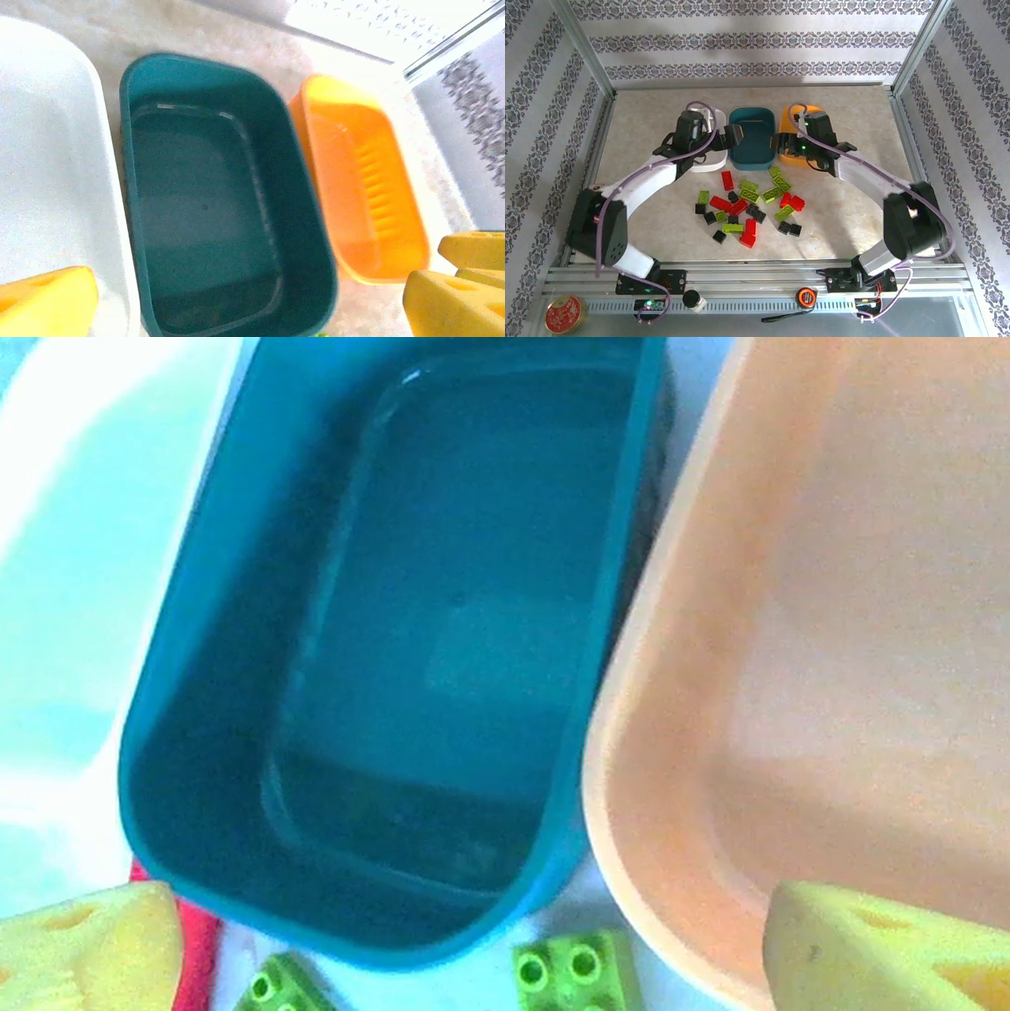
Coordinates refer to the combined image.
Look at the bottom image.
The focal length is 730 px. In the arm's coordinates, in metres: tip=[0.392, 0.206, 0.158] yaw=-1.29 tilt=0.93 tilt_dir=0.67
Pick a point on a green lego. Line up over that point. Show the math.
Green lego: at (581, 993)
Going straight down, the gripper lands at: (640, 926)
Error right in the picture ≈ -0.030 m
Error up in the picture ≈ -0.016 m
Picture right, in the arm's axes = (cos(yaw), sin(yaw)) = (cos(-1.29), sin(-1.29)) = (0.277, -0.961)
Picture up, in the arm's axes = (-sin(yaw), cos(yaw)) = (0.961, 0.277)
Move = error right × picture right + error up × picture up = -0.030 × (0.277, -0.961) + (-0.016) × (0.961, 0.277) = (-0.024, 0.024) m
Target = tip + move = (0.392, 0.206) + (-0.024, 0.024) = (0.368, 0.230) m
Distance to move = √((-0.024)² + 0.024²) = 0.034 m
Lined up before moving (within 0.02 m)? 0.034 ≥ 0.02, so no
